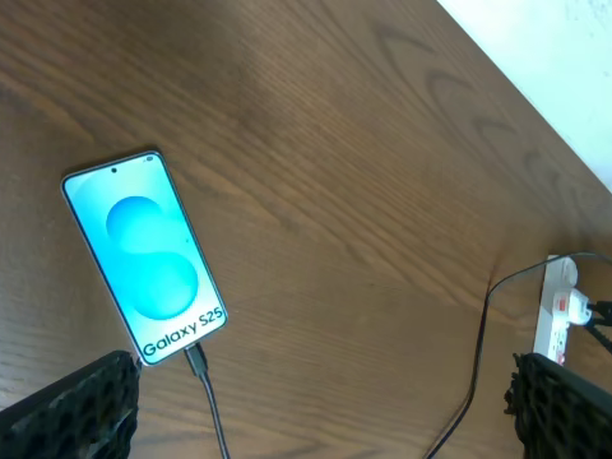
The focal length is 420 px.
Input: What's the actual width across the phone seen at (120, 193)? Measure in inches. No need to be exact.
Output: 3
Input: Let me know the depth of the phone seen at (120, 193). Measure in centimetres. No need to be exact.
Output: 29
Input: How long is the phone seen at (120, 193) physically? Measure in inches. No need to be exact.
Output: 6
